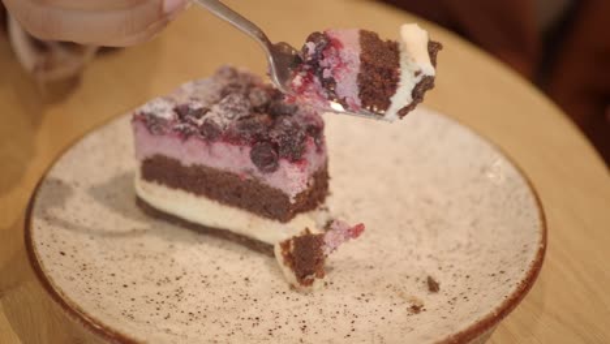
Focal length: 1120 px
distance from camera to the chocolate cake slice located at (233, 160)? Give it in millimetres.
The camera sees the chocolate cake slice located at (233, 160) at a depth of 445 mm.

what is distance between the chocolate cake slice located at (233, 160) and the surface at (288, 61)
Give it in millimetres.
The actual distance between the chocolate cake slice located at (233, 160) and the surface at (288, 61) is close to 48 mm.

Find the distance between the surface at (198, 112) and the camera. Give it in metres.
The surface at (198, 112) sits 0.445 m from the camera.

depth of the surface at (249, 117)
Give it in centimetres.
The z-distance from the camera to the surface at (249, 117) is 43.8 cm.

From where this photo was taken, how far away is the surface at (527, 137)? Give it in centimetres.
The camera is separated from the surface at (527, 137) by 52.0 cm.

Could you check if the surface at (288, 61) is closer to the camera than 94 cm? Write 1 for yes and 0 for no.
1

